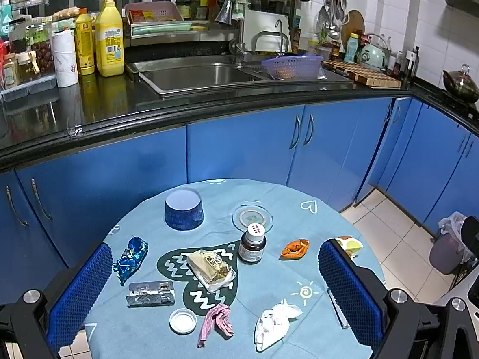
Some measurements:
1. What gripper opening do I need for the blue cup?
About 7.1 centimetres
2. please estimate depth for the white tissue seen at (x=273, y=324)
About 31.1 centimetres
